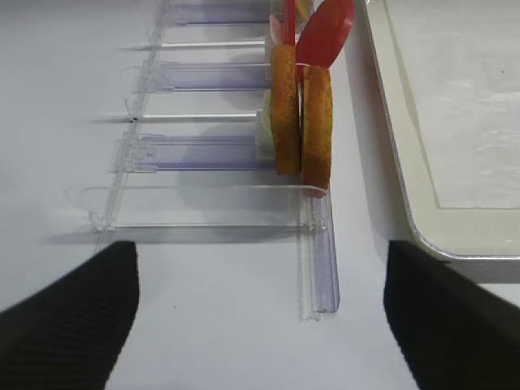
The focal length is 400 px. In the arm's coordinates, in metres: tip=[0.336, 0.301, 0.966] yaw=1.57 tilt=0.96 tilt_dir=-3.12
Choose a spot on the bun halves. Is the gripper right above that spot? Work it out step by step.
Bun halves: pixel (316, 118)
Going straight down, the gripper lands at: (269, 362)
Error right in the picture ≈ 0.032 m
Error up in the picture ≈ 0.124 m
Picture right, in the arm's axes = (cos(yaw), sin(yaw)) = (cos(1.57), sin(1.57)) = (0.001, 1.000)
Picture up, in the arm's axes = (-sin(yaw), cos(yaw)) = (-1.000, 0.001)
Move = error right × picture right + error up × picture up = 0.032 × (0.001, 1.000) + 0.124 × (-1.000, 0.001) = (-0.124, 0.032) m
Target = tip + move = (0.336, 0.301) + (-0.124, 0.032) = (0.212, 0.333) m
Length of the move = √((-0.124)² + 0.032²) = 0.128 m
Lined up (within 0.02 m)? 0.128 ≥ 0.02, so no
